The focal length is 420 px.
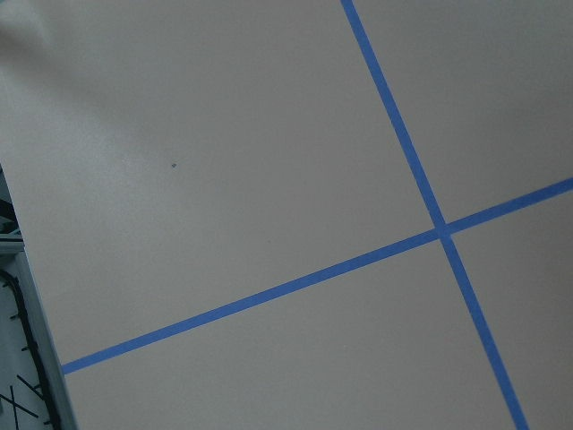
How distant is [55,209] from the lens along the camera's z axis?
43.3 cm

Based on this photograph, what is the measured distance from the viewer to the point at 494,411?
35.9cm

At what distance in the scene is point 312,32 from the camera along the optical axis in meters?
0.400

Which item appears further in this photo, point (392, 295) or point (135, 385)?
point (135, 385)

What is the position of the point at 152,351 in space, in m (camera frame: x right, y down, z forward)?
(-0.132, 0.133, 0.409)

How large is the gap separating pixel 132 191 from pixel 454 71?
1.080 feet

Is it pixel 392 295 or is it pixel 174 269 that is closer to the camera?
pixel 392 295

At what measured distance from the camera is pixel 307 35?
0.401 metres

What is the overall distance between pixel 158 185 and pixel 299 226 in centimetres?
14.8

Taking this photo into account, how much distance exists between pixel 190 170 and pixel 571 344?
0.377 metres

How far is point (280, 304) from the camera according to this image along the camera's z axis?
392 millimetres

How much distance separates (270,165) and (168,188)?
0.106 metres

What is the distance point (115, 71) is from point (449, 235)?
37.0cm

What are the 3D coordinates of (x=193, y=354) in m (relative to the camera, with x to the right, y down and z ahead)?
(-0.090, 0.133, 0.403)

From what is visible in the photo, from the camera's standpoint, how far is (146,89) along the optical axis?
424 millimetres

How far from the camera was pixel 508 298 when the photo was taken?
36.2 centimetres

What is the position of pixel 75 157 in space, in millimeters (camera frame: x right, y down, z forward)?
(-220, -62, 433)

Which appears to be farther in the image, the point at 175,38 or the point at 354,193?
the point at 175,38

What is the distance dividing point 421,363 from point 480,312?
69mm

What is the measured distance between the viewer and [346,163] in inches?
15.32

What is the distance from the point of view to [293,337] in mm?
389
